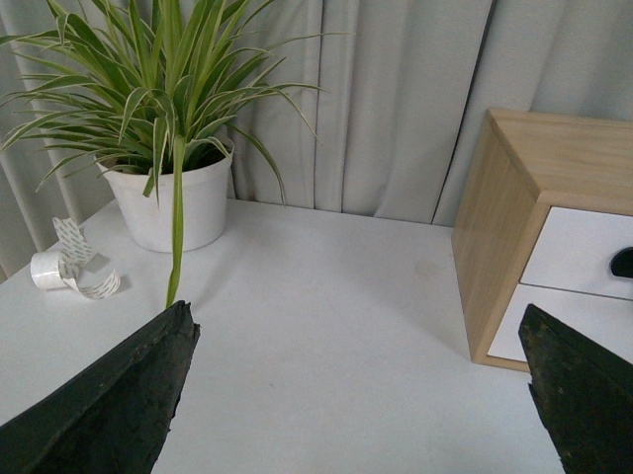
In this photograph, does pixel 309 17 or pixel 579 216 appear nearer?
pixel 579 216

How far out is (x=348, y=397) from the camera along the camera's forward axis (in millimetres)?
391

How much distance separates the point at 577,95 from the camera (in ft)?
1.719

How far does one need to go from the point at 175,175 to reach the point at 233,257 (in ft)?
0.578

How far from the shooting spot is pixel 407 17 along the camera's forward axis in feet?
1.662

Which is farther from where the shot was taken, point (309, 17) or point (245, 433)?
point (309, 17)

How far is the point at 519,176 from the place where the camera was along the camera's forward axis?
36.2 cm

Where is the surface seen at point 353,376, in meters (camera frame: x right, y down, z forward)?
(0.039, 0.141, 0.412)

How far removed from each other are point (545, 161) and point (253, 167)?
1.464 feet

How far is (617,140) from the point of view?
0.436 metres

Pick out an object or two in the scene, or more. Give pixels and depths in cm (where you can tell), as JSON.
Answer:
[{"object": "potted spider plant", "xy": [169, 189]}, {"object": "white table", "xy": [326, 327], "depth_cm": 46.9}, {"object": "drawer", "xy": [584, 252], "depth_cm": 33.1}]

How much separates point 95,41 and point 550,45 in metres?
0.517

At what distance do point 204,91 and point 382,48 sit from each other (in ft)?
0.808

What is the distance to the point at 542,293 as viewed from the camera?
1.182ft

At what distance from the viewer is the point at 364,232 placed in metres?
0.643

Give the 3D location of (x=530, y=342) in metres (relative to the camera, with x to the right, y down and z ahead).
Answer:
(0.051, 0.024, 0.093)

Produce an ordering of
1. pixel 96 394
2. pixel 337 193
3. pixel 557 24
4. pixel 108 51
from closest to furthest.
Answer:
pixel 96 394 < pixel 108 51 < pixel 557 24 < pixel 337 193

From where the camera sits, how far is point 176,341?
8.8 centimetres
